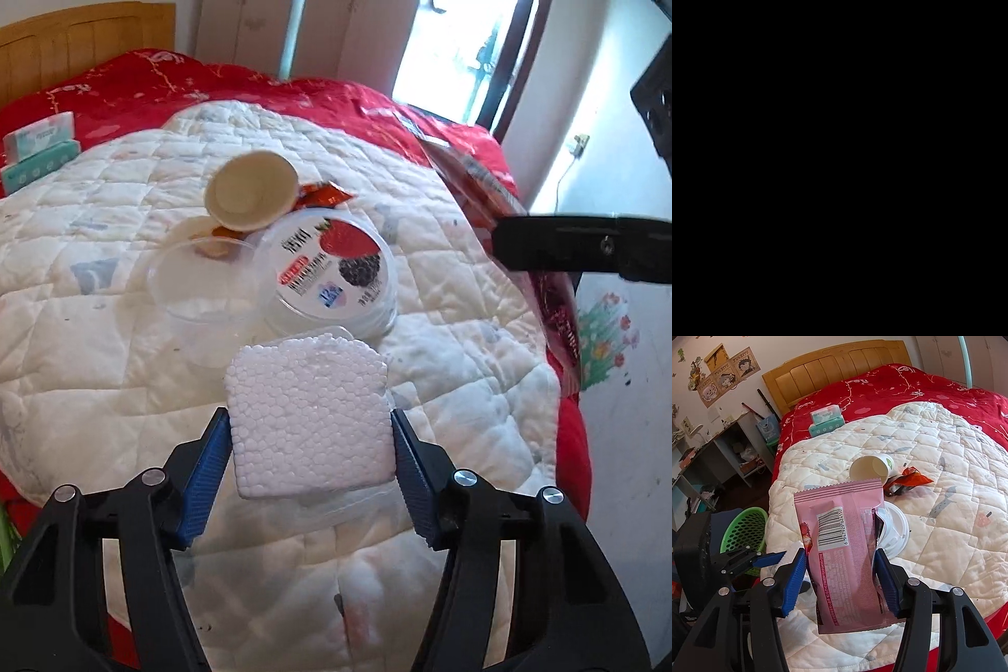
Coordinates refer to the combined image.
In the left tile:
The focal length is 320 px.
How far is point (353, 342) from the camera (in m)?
0.124
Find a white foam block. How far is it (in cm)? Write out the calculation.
Position in the image: (310, 413)
Edges: (231, 424), (390, 405)
Size in the image = sqrt((390 - 231)**2 + (424 - 405)**2) = 160 px
True size ~ 5.8 cm
Distance = focal length * true size / size in the image = 320 * 5.8 / 160 = 11.6 cm
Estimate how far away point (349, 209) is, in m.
0.336
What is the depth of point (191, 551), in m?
0.114
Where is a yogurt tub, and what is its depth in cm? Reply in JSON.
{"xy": [334, 269], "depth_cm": 18.6}
